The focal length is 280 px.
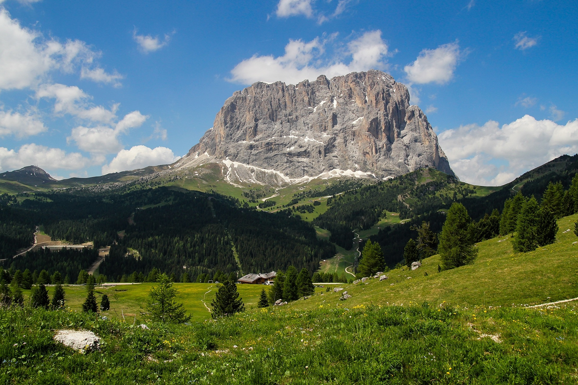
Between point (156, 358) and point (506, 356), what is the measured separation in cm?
1034

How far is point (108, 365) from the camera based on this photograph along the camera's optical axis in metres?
8.11

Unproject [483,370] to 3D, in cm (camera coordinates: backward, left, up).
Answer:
(-715, -495, -453)

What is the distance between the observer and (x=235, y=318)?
15.5m

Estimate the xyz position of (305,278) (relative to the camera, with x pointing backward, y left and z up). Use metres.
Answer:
(-67.32, -3.96, -20.38)

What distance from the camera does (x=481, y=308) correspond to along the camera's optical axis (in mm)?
13505

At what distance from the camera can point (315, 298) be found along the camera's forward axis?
47407 millimetres

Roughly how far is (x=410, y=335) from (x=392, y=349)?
1.57m

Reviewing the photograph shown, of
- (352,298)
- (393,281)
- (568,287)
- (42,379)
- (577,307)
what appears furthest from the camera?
(393,281)

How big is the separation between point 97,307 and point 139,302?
17.0 m

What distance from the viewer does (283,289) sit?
65.9 meters

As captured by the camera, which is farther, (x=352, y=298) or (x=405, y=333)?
(x=352, y=298)

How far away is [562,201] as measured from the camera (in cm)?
6470

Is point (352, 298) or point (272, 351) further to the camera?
point (352, 298)

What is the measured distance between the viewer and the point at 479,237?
74077 mm

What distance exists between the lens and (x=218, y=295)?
179 feet

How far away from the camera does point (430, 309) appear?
11.7m

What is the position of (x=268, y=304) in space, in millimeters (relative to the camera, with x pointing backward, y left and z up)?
(-64637, 4618, -25547)

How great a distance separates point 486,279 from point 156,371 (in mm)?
29227

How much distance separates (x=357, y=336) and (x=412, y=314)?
322 centimetres

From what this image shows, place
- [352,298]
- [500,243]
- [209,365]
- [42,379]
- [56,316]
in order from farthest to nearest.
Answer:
[500,243] > [352,298] > [56,316] > [209,365] > [42,379]

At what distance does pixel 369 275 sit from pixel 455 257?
30516mm
